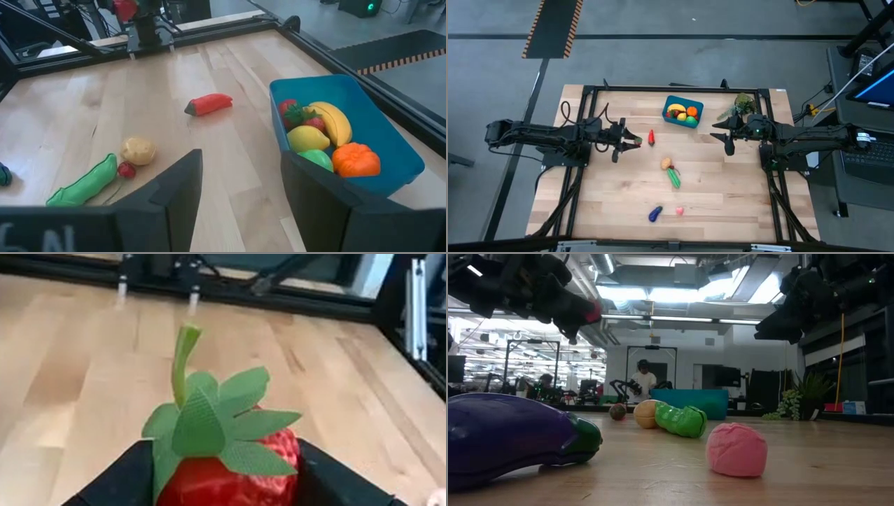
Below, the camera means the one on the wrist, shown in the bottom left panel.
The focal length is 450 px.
### Find the real distance, not the image one, between the spot at pixel (246, 479) and the spot at pixel (355, 485). No need to be exact. Use a full sentence.
A straight line from the spot at pixel (246, 479) to the spot at pixel (355, 485) would be 0.02 m long.

### Compared with the spot at pixel (217, 486), is the spot at pixel (132, 334) closer to the camera?
No

### The spot at pixel (132, 334) from the spot at pixel (217, 486), distance? No need to be exact. Use a full sentence.
distance from the spot at pixel (132, 334) to the spot at pixel (217, 486) is roughly 0.48 m

### Say the depth of the red toy strawberry at (225, 484). No need to be exact. Use a full sentence.
The image puts the red toy strawberry at (225, 484) at a depth of 0.09 m.

### Check if the spot at pixel (246, 479) is closer to camera than the spot at pixel (161, 390).
Yes

### Camera distance of the spot at pixel (355, 485)? No need to be exact. Use a full sentence.
In this image, the depth of the spot at pixel (355, 485) is roughly 0.08 m.

### how far is it the spot at pixel (161, 390) to the red toy strawberry at (225, 484)
No need to be exact. Use a full sentence.
As the crow flies, the spot at pixel (161, 390) to the red toy strawberry at (225, 484) is 0.38 m.

